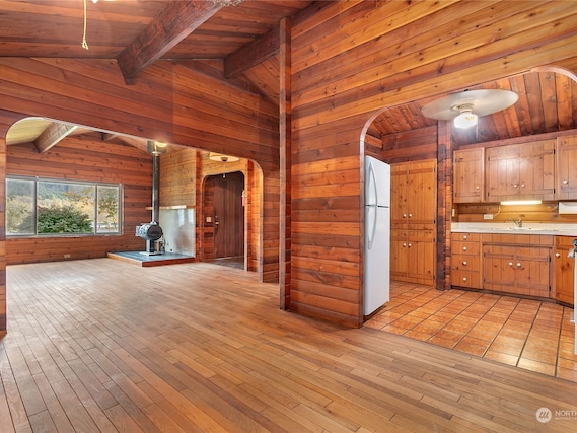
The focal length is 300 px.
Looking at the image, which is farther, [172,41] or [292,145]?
[292,145]

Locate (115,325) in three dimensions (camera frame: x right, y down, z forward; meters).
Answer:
(-1.89, 1.18, 3.22)

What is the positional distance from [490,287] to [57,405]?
5.36m

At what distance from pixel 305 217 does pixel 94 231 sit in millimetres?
7593

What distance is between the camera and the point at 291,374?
221cm

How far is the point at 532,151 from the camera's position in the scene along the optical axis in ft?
15.0

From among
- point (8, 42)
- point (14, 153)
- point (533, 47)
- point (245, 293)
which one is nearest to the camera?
point (533, 47)

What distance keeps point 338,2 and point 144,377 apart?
4093 mm

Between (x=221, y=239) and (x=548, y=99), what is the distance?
7.49 metres

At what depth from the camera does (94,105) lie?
366 centimetres

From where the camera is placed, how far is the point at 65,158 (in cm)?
797

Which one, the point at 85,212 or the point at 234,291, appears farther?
the point at 85,212

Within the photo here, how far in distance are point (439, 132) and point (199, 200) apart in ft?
19.6

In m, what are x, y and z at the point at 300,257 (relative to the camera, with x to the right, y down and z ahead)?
(0.15, 0.51, 3.70)

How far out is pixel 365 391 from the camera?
1994 millimetres

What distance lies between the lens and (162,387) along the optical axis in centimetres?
203

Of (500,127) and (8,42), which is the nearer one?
(8,42)

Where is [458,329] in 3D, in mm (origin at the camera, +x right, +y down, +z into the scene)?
(1796, 1188, 3138)

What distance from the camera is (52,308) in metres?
3.80

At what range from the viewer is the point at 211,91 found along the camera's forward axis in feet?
16.1

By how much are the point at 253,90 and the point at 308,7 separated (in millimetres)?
2133

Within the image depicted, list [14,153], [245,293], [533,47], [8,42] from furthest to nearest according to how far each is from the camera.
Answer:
[14,153] > [245,293] > [8,42] > [533,47]

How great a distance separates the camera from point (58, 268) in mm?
6776
